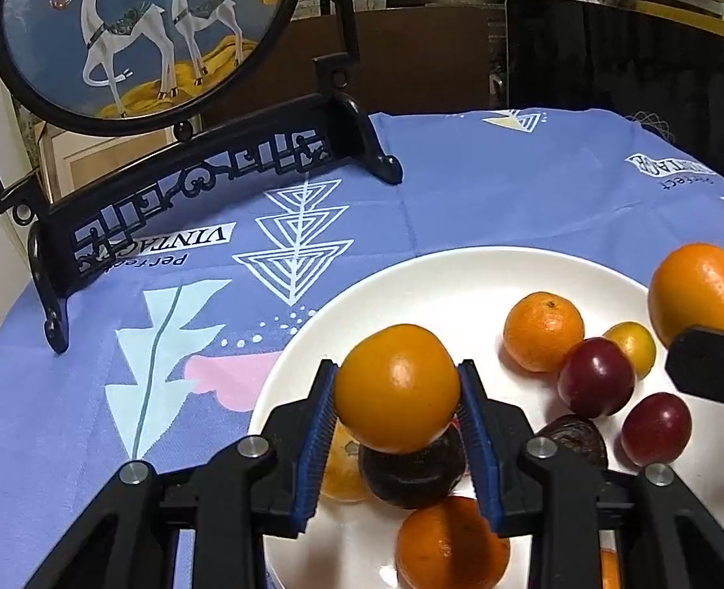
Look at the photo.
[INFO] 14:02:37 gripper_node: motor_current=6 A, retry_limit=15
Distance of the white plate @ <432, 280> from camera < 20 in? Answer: Yes.
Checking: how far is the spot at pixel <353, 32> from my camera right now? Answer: Approx. 14.3 in.
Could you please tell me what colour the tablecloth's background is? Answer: The tablecloth's background is blue.
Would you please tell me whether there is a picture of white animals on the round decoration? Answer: Yes, the round decoration shows white animals.
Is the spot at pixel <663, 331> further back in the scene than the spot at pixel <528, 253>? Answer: No.
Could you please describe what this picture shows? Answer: A black gripper with blue pads holds a round orange fruit above a dish of assorted fruit on a patterned tablecloth, with a round decorative picture on a black stand behind it.
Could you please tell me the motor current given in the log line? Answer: It is 6 A.
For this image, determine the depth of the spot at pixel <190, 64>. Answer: Approx. 11.8 in.
